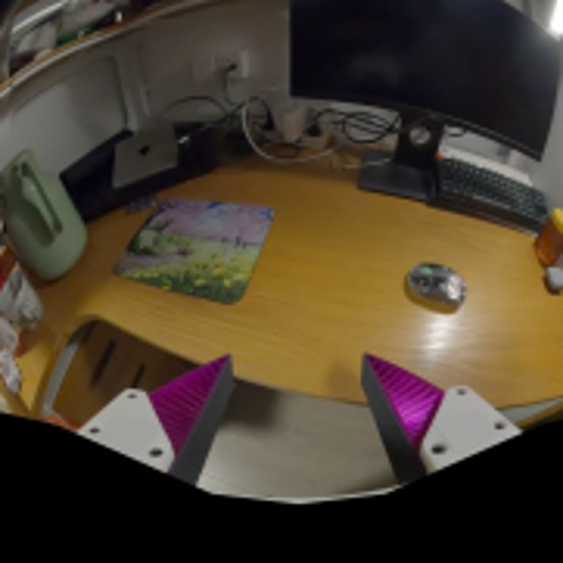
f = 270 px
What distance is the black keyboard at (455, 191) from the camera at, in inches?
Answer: 17.8
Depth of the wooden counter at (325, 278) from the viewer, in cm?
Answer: 41.0
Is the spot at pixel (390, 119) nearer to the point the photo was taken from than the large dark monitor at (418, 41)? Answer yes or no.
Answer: No.
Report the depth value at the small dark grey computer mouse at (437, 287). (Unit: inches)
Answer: 13.9
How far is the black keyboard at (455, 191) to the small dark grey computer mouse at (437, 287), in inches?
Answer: 9.9
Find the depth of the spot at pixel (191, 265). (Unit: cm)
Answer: 43.3
